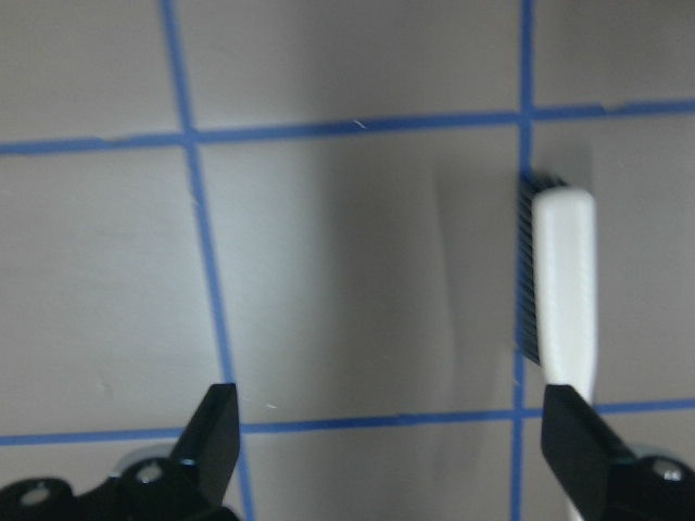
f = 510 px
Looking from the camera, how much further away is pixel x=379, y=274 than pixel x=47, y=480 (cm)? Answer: approx. 29.8 cm
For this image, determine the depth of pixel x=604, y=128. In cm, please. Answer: approx. 36.5 cm
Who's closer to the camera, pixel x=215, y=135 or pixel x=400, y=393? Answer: pixel x=215, y=135
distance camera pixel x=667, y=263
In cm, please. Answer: approx. 39.4 cm
